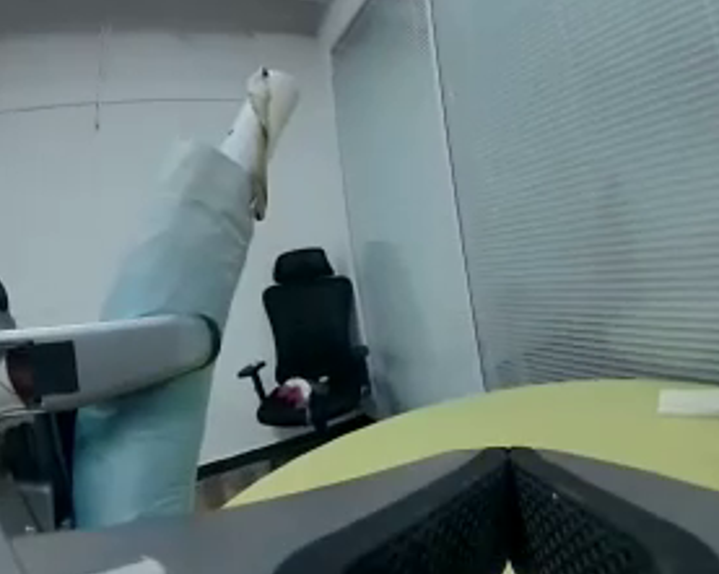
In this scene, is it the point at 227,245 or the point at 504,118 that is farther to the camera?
the point at 504,118

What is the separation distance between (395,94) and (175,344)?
163.3 cm

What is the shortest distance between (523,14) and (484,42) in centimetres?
18.1

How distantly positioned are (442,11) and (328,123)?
124.7 centimetres

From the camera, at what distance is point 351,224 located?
2.262 metres

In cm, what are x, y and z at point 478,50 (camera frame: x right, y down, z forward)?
(32.8, -74.2, 106.3)

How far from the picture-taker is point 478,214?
1203 mm

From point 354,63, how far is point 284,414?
1786 millimetres

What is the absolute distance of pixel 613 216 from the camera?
2.423 ft

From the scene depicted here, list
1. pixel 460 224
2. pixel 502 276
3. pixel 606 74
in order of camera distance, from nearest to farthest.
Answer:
pixel 606 74
pixel 502 276
pixel 460 224

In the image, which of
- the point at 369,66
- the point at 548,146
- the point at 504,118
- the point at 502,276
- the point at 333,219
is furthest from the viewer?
the point at 333,219

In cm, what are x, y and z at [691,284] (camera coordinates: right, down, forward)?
(64.5, 1.0, 58.9)

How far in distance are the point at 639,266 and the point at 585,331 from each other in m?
0.245

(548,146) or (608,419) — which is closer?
(608,419)

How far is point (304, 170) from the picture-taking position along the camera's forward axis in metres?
2.356

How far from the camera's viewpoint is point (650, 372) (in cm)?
71.3

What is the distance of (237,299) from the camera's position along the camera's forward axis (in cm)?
236.0

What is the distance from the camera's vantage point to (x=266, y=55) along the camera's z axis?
2.334 meters

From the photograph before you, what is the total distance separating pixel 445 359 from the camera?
1558 millimetres

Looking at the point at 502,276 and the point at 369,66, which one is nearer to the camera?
the point at 502,276

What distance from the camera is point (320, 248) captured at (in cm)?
239.2

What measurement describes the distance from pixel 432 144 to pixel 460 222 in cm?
32.7

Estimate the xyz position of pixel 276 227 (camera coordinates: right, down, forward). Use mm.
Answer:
(-486, -336, 2368)
